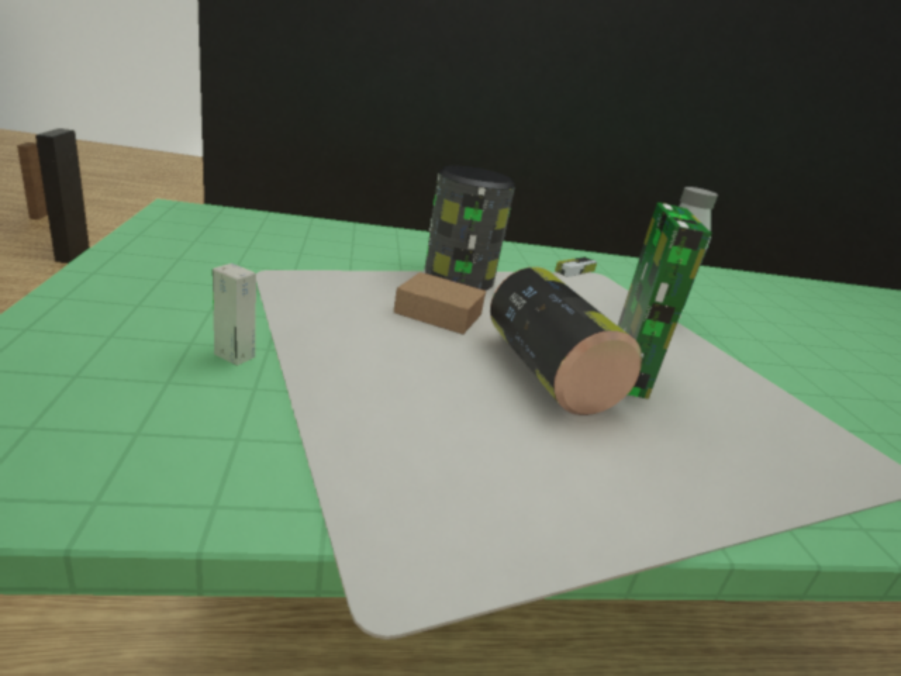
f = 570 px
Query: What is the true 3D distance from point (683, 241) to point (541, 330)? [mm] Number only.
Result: 110
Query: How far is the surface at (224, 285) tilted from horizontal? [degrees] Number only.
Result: 90
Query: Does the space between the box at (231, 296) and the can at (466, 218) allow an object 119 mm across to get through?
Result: Yes.
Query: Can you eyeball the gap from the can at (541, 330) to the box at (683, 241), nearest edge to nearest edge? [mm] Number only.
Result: 10
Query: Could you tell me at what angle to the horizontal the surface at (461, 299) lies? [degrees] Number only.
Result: 1
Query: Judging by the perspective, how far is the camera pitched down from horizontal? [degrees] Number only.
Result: 26
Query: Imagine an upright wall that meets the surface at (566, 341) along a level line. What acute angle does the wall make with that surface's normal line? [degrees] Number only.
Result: 51
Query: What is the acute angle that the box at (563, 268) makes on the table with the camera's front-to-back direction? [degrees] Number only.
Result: 43
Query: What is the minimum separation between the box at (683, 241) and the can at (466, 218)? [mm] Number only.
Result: 138
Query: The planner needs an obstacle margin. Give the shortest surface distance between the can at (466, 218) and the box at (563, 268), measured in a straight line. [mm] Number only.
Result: 103
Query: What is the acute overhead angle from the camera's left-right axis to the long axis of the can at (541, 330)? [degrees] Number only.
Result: 71
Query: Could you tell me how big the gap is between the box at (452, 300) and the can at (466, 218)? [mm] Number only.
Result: 31
